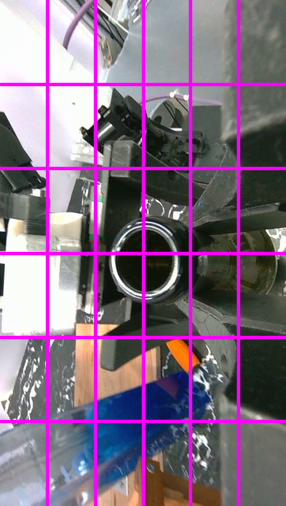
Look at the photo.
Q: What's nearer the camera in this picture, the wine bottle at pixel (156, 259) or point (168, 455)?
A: The closer one is the wine bottle at pixel (156, 259).
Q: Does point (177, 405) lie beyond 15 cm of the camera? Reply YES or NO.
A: YES
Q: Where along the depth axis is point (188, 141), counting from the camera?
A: Its depth is about 44.1 cm.
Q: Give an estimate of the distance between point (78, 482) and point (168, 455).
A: approx 24.7 cm
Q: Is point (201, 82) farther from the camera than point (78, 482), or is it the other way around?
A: Point (201, 82), it's more distant.
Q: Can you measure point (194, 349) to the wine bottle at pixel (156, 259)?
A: I get 31.8 cm.
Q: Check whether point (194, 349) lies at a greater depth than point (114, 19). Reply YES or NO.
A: NO
